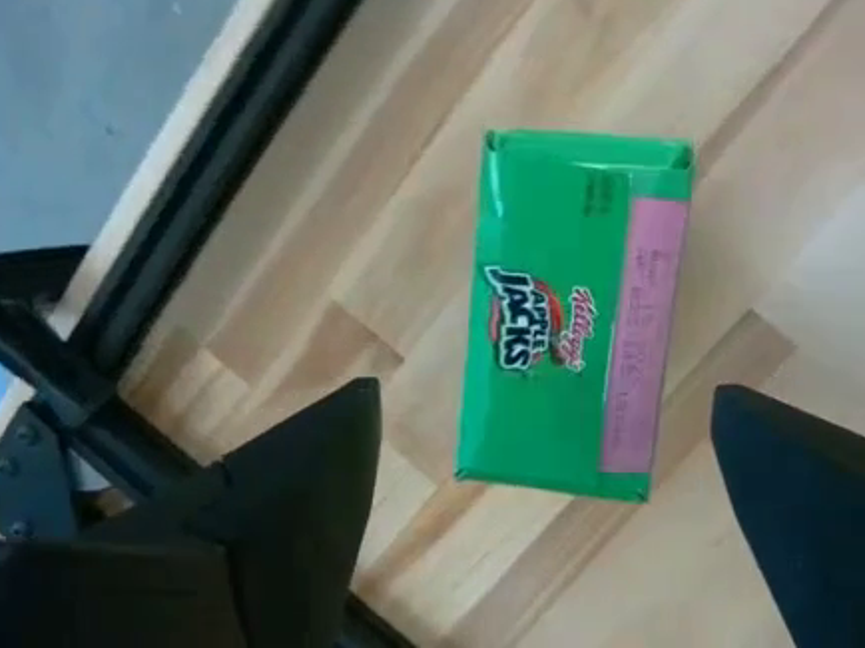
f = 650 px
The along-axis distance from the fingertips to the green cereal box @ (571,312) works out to 0.7 inches.
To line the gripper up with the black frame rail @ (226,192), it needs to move 4.6 inches to the left.
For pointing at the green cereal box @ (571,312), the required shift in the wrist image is up.
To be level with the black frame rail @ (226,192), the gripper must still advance 6.3 inches.
